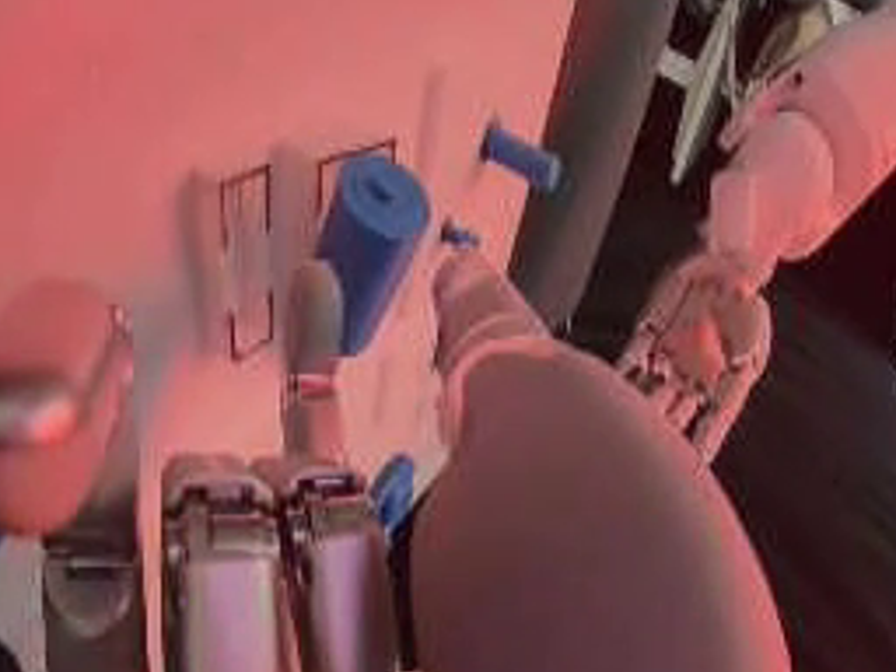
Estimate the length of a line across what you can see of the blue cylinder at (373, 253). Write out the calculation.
Actual span ≈ 3.1 cm
Edges: (321, 241), (410, 262)
Apparent span = sqrt((410 - 321)^2 + (262 - 241)^2) = 91 px
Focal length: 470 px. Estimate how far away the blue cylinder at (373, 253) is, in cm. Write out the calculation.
Depth = focal length * actual span / apparent span = 470 * 3.1 / 91 = 16.0 cm
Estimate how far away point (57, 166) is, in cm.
9.3
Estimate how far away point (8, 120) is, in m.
0.078
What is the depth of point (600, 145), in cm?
46.6
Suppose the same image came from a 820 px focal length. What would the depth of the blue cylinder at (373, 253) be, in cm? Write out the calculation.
Depth = focal length * actual span / apparent span = 820 * 3.1 / 91 = 27.9 cm
